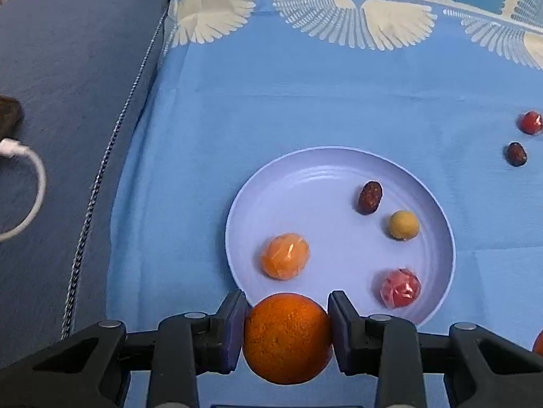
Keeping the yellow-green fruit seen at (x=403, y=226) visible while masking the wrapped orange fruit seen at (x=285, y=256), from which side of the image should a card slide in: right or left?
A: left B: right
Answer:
A
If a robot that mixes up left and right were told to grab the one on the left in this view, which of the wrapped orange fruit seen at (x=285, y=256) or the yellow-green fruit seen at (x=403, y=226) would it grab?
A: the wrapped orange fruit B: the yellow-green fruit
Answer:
B
